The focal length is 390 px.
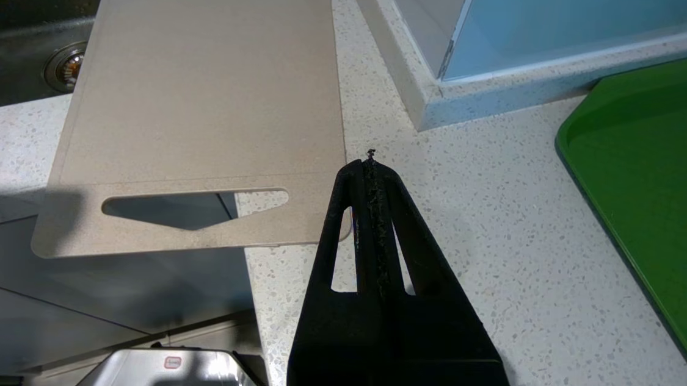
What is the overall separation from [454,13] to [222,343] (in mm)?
1018

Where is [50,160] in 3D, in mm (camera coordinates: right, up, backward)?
(-262, 29, -341)

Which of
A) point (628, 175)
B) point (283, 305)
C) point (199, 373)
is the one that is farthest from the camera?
point (199, 373)

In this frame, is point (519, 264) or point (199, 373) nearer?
point (519, 264)

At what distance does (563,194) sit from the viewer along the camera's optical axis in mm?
345

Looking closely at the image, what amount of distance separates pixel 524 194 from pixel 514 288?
0.279ft

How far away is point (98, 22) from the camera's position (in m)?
0.411

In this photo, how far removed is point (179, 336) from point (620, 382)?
1026 millimetres

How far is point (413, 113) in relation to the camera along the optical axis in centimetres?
36.2

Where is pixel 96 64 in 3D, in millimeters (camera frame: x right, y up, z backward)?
(-251, 130, -386)

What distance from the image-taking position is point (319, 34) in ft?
1.361

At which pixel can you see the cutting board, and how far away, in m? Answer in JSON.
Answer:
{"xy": [206, 100], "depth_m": 0.370}

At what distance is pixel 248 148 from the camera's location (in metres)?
0.348

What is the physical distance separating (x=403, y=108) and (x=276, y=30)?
16.2 cm

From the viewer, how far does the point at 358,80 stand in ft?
1.284

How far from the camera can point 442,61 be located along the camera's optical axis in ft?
1.044

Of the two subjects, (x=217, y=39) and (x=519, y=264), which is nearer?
(x=519, y=264)

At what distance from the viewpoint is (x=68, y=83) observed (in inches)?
24.68
